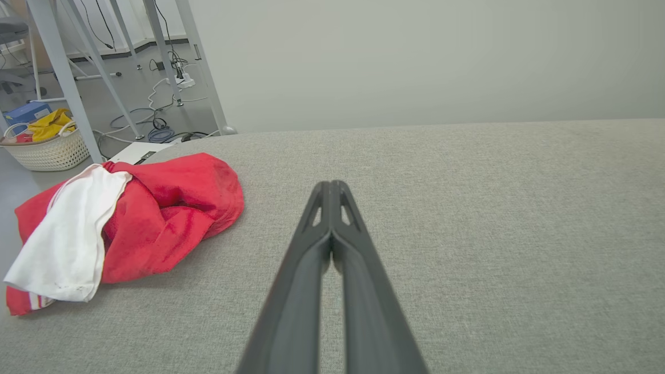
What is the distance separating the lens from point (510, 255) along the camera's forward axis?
251mm

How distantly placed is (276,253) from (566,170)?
346 millimetres

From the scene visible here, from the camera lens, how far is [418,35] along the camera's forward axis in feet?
1.814

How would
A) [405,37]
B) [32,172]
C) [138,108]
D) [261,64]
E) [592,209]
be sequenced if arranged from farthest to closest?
[138,108] > [32,172] > [261,64] > [405,37] > [592,209]

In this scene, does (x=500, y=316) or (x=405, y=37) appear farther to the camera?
(x=405, y=37)

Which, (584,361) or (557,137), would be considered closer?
(584,361)

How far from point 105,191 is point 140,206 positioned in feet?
0.186

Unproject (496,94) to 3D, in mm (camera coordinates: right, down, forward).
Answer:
(368, -208, 623)

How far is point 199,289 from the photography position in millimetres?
246

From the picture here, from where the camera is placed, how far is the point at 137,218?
9.35 inches

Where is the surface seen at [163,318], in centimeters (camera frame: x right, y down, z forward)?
(-14.2, 11.0, 22.9)

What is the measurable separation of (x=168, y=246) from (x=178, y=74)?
191.1cm

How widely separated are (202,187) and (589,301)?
13.54 inches

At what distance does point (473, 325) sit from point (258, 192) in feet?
0.815

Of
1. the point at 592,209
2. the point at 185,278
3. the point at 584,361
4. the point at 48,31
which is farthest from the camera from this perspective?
the point at 48,31

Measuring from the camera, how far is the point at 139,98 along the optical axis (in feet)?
5.353

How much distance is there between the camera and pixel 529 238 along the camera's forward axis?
26.3 cm

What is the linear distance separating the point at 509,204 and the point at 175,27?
3235 millimetres

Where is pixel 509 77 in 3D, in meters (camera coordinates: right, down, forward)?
(0.382, -0.237, 0.596)

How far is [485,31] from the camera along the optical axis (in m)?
0.540

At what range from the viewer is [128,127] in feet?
4.301

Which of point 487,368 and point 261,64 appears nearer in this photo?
point 487,368

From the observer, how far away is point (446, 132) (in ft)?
1.426
